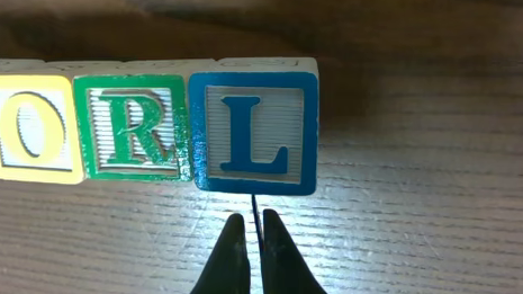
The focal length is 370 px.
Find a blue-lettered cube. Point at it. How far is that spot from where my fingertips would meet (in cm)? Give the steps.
Where the fingertips would meet: at (241, 243), depth ≈ 9.5 cm
Blue-lettered cube: at (254, 95), depth ≈ 8.1 cm
Forward = object depth − fingertip depth = 8.1 − 9.5 = -1.4 cm
Right of the fingertips ≈ 0.3 cm
Down from the fingertips ≈ -3.8 cm
Total distance = √(forward² + right² + down²) = √((-1.4)² + 0.3² + (-3.8)²) = 4.1 cm
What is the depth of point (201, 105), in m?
0.084
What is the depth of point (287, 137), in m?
0.083
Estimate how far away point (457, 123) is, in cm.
10.5
